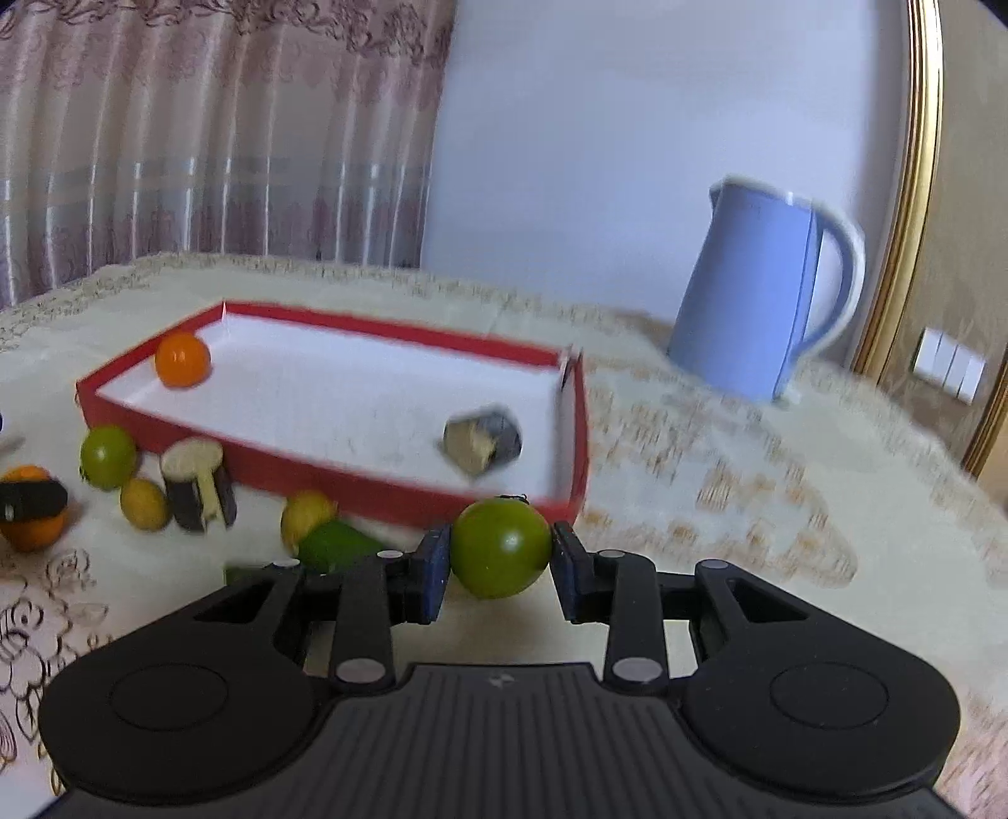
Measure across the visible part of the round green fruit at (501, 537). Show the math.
Physical size ≈ 3.0 cm
Endpoints: (501, 497), (501, 598)
Size in the image = 598 − 497 = 101 px
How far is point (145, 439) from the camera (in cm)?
21.1
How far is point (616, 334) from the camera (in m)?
0.562
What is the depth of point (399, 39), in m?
0.955
